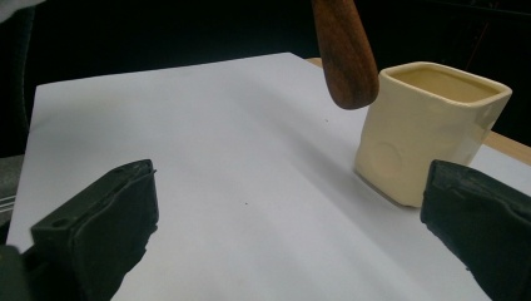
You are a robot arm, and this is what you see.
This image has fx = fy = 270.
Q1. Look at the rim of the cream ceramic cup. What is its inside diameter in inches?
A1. 3 inches

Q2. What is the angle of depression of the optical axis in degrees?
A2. 36 deg

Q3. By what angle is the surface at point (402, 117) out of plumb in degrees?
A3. 1 deg

